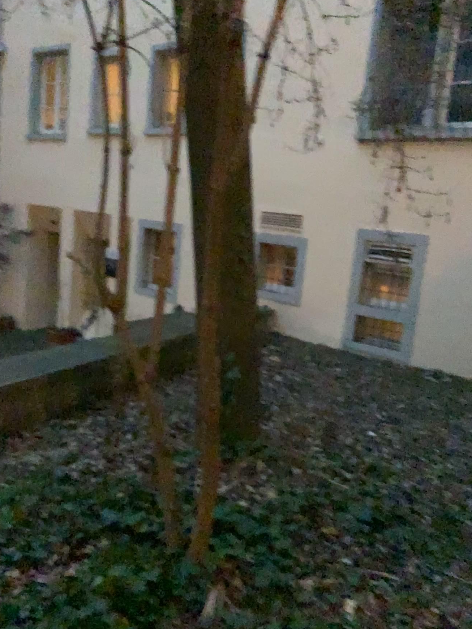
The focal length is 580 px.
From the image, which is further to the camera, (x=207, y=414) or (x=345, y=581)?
(x=345, y=581)

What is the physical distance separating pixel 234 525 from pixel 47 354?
2.41 metres

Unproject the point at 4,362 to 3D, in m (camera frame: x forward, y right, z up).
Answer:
(4.07, -1.63, -0.34)

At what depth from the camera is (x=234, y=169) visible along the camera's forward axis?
305cm

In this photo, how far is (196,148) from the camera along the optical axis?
2.95m

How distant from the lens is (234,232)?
10.1 ft

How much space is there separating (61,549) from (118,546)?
265 mm

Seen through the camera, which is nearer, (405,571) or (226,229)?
(405,571)

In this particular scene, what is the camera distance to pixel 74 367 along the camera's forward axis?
437 cm

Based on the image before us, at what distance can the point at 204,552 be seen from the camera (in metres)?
2.14

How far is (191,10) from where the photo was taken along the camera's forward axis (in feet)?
9.19

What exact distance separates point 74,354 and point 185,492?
2298 mm

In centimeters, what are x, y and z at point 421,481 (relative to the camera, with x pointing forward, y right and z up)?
(311, 99, -89)

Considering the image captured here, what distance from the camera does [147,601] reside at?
193 centimetres

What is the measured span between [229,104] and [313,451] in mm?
1942

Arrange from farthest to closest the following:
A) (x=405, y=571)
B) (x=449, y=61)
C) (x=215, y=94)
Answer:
(x=215, y=94) > (x=405, y=571) > (x=449, y=61)

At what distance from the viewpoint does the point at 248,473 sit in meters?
2.85

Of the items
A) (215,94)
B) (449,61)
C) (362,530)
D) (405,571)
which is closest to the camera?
(449,61)

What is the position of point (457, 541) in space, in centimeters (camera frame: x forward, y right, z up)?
(266, 101, -103)

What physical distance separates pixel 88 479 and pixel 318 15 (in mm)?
2391

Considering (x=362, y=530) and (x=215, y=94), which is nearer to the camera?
(x=362, y=530)

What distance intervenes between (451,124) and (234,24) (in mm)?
1325

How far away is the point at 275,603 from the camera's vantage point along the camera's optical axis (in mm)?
2021
